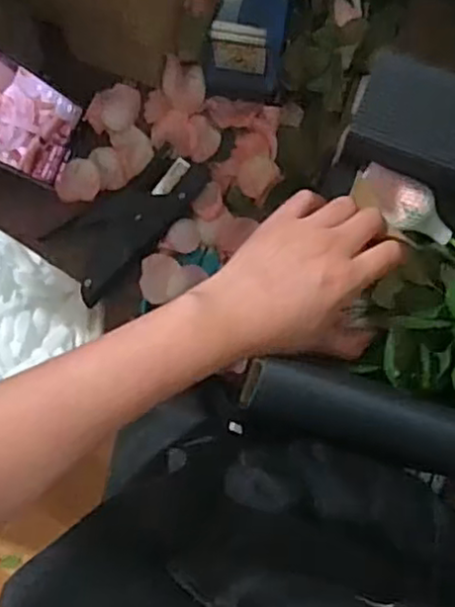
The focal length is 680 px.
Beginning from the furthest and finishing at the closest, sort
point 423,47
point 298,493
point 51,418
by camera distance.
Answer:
point 423,47, point 298,493, point 51,418

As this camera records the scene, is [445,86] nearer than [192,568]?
No

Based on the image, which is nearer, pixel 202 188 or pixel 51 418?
pixel 51 418

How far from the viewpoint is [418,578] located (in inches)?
14.47

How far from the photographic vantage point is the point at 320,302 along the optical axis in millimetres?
434

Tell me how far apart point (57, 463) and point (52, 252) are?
264 millimetres

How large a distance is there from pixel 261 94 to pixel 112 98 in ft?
0.430

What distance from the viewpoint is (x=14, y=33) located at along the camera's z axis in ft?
1.859

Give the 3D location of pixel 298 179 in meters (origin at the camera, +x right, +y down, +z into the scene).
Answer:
(0.063, -0.110, 0.603)

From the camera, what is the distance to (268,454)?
0.480 meters

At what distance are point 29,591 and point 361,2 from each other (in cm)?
55.4

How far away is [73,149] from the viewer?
0.607 metres

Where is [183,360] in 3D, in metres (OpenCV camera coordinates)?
(-0.026, 0.034, 0.418)

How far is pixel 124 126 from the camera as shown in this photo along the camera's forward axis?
610 millimetres

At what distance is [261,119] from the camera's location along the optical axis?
1.946 ft

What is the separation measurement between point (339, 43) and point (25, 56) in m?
0.267

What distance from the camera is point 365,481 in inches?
18.42

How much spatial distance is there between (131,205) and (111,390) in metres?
0.243

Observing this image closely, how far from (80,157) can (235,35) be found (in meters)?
0.185

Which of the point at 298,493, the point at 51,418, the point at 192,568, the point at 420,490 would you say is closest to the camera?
the point at 192,568

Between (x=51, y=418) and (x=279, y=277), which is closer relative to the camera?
(x=51, y=418)

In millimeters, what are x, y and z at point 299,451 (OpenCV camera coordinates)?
(52, 106, 490)

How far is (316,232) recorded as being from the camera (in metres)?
0.451
